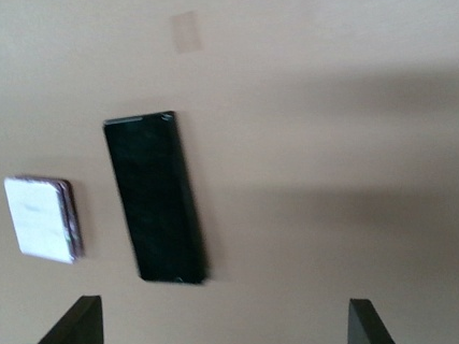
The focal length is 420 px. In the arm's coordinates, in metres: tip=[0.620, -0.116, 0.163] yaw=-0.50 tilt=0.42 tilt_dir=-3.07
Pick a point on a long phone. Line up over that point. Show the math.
Long phone: pixel (157, 199)
Going straight down, the gripper lands at: (318, 166)
Gap right in the image ≈ -0.137 m
Gap up in the image ≈ -0.041 m
Image right, in the arm's axes = (cos(yaw), sin(yaw)) = (cos(-0.50), sin(-0.50)) = (0.878, -0.479)
Image up, in the arm's axes = (-sin(yaw), cos(yaw)) = (0.479, 0.878)
Move = gap right × image right + gap up × image up = -0.137 × (0.878, -0.479) + (-0.041) × (0.479, 0.878) = (-0.140, 0.030) m
Goal = tip + move = (0.620, -0.116) + (-0.140, 0.030) = (0.480, -0.086) m
Length of the move = √((-0.140)² + 0.030²) = 0.143 m
Already lined up (within 0.02 m)? 0.143 ≥ 0.02, so no
